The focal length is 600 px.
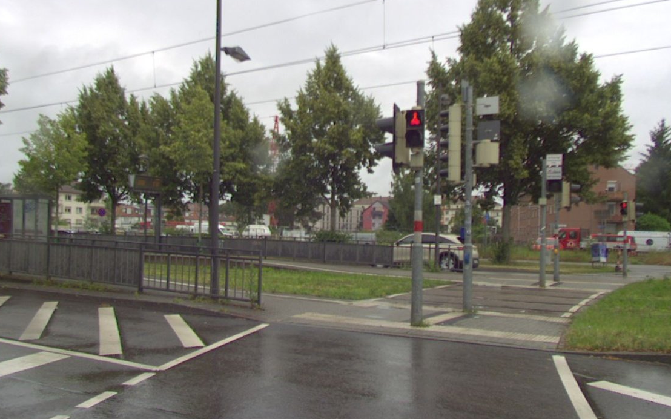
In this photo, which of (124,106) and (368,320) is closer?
(368,320)

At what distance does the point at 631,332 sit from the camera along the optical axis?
25.3ft

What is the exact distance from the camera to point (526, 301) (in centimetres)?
1353

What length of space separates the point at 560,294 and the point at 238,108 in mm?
29425

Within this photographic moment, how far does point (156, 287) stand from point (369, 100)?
25698 millimetres

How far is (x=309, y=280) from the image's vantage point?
18.0m

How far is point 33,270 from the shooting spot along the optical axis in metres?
12.8

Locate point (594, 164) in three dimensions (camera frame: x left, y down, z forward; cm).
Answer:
(-1263, -211, 3085)

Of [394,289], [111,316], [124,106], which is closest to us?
[111,316]

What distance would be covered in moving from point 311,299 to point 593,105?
855 inches

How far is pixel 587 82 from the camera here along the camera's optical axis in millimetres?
29734

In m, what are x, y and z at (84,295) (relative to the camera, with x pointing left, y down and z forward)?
(4.75, 1.59, 11.03)

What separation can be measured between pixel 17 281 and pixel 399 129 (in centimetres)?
933

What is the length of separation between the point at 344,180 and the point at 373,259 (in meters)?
15.5

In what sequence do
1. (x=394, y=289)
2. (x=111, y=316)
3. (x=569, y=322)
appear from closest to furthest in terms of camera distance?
(x=111, y=316) → (x=569, y=322) → (x=394, y=289)

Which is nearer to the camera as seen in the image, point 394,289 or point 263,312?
point 263,312

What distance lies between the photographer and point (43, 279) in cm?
1251

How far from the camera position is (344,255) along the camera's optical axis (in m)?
23.3

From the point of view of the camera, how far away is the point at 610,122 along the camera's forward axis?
91.4ft

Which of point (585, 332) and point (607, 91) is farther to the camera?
point (607, 91)

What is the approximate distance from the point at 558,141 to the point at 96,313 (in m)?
26.4

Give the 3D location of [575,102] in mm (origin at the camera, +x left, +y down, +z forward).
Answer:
(-11452, -4993, 30335)

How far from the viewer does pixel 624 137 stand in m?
30.6
